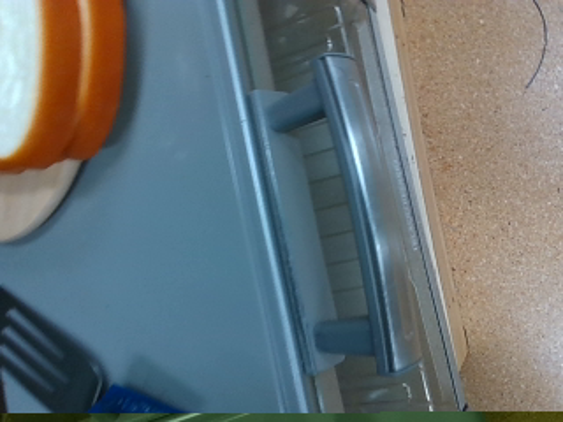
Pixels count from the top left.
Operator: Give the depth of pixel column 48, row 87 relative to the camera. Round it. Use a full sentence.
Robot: The camera is separated from pixel column 48, row 87 by 21 centimeters.
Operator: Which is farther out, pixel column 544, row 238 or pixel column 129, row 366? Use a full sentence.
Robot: Of pixel column 544, row 238 and pixel column 129, row 366, the one sitting further away is pixel column 544, row 238.
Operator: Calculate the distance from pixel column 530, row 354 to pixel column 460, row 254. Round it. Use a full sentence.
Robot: The actual distance between pixel column 530, row 354 and pixel column 460, row 254 is close to 9 centimeters.
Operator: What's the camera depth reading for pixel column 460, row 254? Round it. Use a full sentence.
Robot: Pixel column 460, row 254 has a depth from the camera of 44 centimeters.
